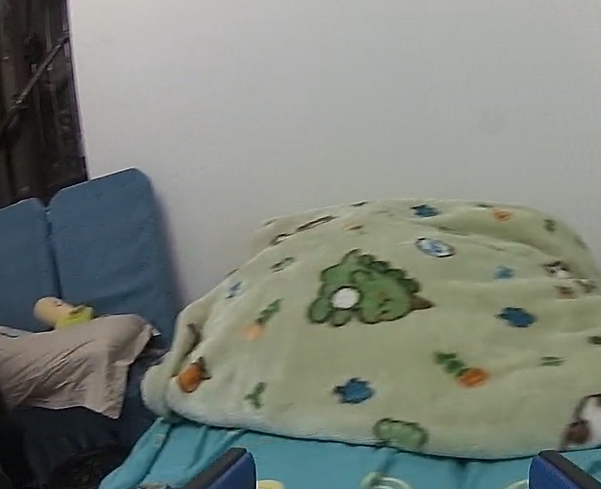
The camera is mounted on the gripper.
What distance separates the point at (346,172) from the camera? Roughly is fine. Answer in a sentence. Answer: Looking through the camera, the point at (346,172) is about 1.4 meters away.
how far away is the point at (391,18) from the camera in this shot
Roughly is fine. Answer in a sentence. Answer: From the lens, the point at (391,18) is about 1.3 meters away.
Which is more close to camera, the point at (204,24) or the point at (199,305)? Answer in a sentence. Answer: Measured from the camera, the closer of the point at (204,24) and the point at (199,305) is the point at (199,305).
